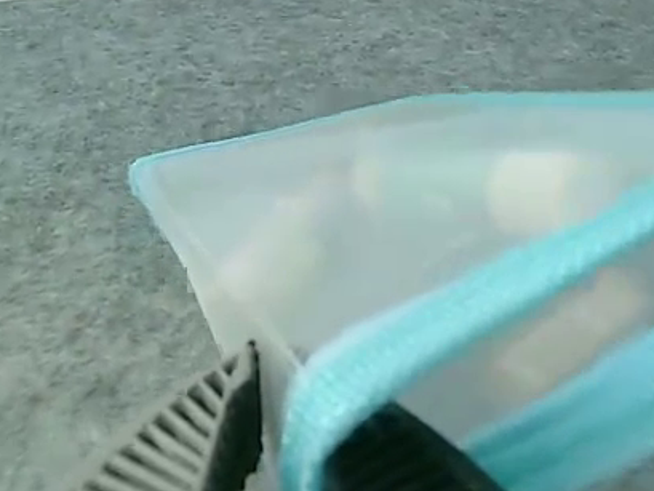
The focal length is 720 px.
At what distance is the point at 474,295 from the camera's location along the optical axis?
0.105 metres

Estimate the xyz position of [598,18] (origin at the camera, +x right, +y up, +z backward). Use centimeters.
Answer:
(13.5, 11.3, -35.7)

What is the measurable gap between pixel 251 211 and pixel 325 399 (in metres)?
0.140

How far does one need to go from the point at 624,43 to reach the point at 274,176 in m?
0.198

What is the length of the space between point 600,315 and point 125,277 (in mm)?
154

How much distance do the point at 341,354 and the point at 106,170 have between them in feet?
0.676

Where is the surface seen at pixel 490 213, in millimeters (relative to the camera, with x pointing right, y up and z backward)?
(51, 10, -226)

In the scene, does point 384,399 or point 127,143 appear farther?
point 127,143

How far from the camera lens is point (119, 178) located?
283 mm

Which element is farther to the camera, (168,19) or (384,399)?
(168,19)

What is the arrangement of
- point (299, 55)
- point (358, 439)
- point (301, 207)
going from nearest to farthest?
point (358, 439)
point (301, 207)
point (299, 55)

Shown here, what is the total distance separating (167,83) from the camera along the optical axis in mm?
323

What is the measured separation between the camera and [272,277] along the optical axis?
209mm

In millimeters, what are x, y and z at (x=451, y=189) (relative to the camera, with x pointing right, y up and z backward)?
(42, 19, -239)

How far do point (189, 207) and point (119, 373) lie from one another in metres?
0.063

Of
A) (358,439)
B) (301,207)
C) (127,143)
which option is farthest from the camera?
(127,143)

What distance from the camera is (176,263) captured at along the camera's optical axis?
253 mm

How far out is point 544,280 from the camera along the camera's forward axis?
105 mm

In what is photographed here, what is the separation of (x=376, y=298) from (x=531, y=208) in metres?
0.065

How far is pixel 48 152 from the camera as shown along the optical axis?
29.3 centimetres

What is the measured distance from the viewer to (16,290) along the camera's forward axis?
247 millimetres

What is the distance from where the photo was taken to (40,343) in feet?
0.767

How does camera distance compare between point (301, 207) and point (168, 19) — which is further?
point (168, 19)
